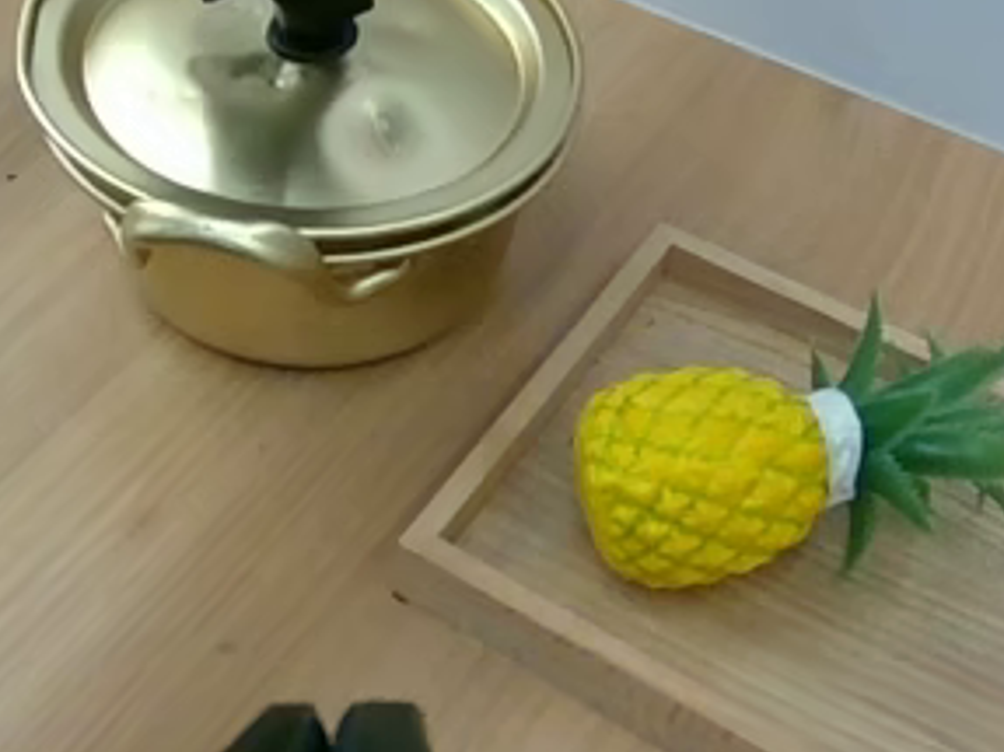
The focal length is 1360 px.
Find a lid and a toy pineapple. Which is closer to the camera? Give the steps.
Lid: at (159, 85), depth ~ 40.7 cm
Toy pineapple: at (711, 470), depth ~ 34.0 cm
Comparison: 34.0 < 40.7
Closer: toy pineapple
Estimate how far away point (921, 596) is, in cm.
38.8
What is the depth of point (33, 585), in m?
0.377
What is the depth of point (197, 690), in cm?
35.9
